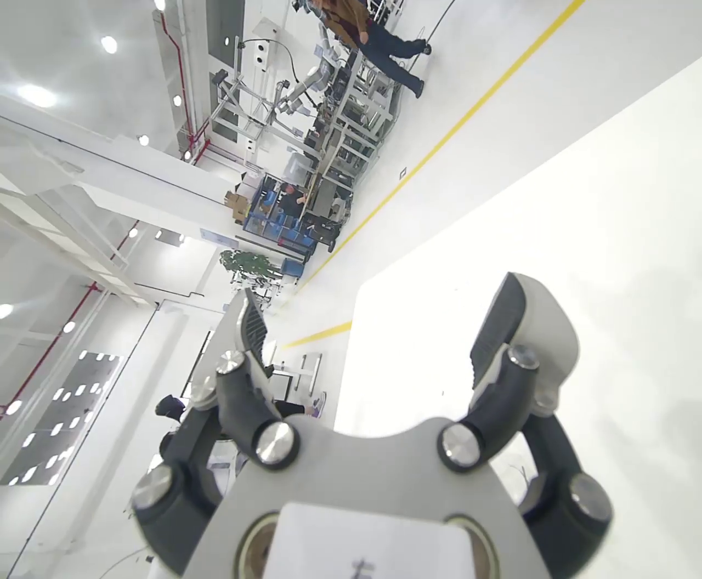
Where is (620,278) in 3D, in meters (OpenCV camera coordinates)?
(0.299, 0.010, 0.295)

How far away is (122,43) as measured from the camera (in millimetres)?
3842

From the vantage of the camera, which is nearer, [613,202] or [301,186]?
[613,202]

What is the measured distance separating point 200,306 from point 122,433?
9.017 ft

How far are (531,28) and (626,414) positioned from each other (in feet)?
7.75

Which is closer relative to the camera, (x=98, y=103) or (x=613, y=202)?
(x=613, y=202)

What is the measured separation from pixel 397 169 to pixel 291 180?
228.5cm

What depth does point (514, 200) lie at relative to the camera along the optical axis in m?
0.47

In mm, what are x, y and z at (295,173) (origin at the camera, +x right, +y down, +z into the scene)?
(-1372, -1738, 4358)

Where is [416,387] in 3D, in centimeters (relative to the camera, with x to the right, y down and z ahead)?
(9.7, 25.5, 53.0)

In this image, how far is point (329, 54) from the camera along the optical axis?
3485 mm

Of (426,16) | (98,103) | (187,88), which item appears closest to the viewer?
(426,16)

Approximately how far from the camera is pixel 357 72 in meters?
3.59

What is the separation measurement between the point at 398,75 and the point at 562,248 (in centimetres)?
359.8

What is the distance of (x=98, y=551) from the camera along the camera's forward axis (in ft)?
14.05

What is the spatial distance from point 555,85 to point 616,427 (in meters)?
1.74

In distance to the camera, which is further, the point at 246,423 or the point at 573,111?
the point at 573,111

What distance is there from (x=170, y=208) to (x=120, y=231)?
216.7 centimetres

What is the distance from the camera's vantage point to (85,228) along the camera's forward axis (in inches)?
180.79

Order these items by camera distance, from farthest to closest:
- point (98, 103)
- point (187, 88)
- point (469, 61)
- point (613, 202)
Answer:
point (187, 88) > point (98, 103) > point (469, 61) > point (613, 202)

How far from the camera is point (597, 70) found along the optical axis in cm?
113.5

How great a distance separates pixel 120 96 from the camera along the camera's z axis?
4219 mm

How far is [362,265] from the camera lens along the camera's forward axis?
9.647ft
